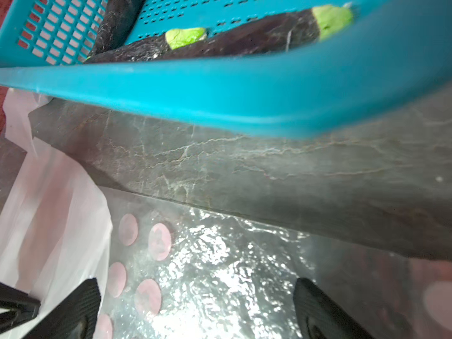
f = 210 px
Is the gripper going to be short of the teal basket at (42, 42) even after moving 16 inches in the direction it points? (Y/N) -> N
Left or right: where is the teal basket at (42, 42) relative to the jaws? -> Should be left.
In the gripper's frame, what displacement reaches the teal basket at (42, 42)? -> It's 7.1 inches to the left, 4.0 inches up and 8.6 inches forward.
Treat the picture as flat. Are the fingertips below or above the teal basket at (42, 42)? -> The fingertips appear below the teal basket at (42, 42) in the picture.
